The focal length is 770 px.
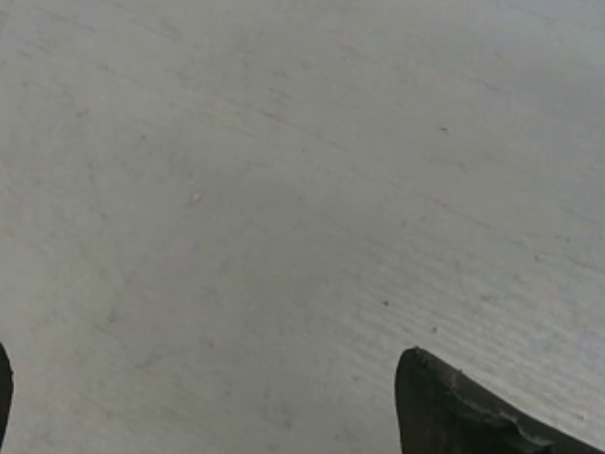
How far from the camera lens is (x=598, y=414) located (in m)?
0.243

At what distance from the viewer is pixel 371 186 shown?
27.4cm

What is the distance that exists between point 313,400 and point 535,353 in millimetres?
74

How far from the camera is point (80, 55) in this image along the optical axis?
0.308m

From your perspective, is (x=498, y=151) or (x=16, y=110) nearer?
(x=498, y=151)

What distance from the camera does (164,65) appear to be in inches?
11.82

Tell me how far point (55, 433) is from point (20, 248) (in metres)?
0.074

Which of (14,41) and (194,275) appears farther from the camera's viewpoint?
(14,41)

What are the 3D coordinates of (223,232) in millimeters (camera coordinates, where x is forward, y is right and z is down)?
(278, -29, 2)

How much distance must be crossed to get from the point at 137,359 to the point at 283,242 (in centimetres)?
6.8

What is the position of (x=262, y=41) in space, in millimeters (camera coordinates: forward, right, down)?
(296, -16, -70)

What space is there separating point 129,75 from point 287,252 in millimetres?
98

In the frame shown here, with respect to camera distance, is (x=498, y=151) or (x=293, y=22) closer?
(x=498, y=151)

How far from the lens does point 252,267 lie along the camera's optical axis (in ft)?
0.896

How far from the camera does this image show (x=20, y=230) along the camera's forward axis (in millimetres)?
292

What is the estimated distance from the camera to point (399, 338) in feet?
0.848

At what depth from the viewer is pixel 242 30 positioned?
0.979ft

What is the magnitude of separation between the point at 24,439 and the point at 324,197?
5.57 inches

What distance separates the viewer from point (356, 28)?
0.291m

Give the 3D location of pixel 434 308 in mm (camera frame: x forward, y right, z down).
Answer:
(259, 43, 28)

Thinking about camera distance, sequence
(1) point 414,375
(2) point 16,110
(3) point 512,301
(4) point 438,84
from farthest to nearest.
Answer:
(2) point 16,110 > (4) point 438,84 > (3) point 512,301 > (1) point 414,375

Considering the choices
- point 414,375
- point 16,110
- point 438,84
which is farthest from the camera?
point 16,110

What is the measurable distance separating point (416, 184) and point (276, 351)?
0.076 m
